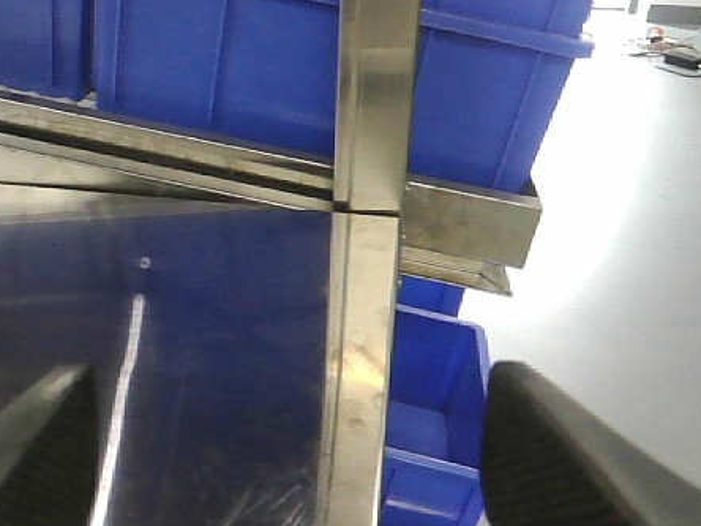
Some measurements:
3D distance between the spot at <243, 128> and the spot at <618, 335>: 1.611 m
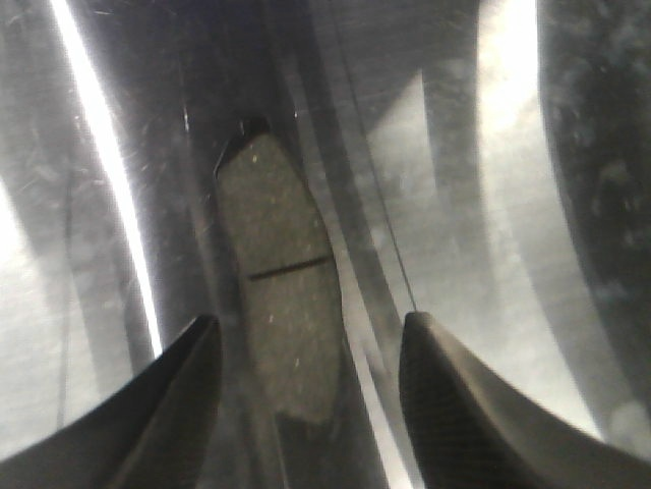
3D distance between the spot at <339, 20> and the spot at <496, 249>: 0.116 m
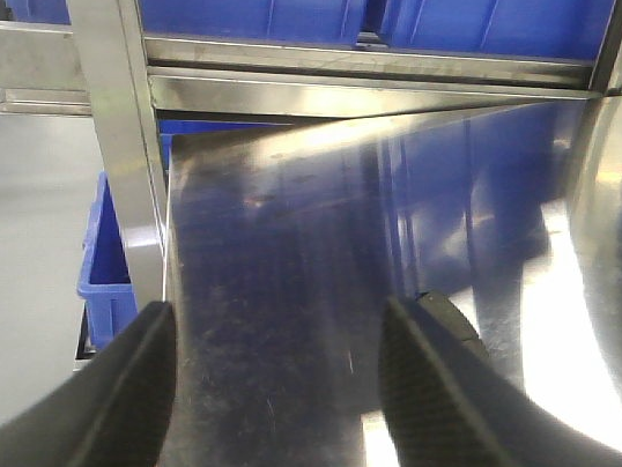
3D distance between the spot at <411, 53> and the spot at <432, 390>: 0.675 m
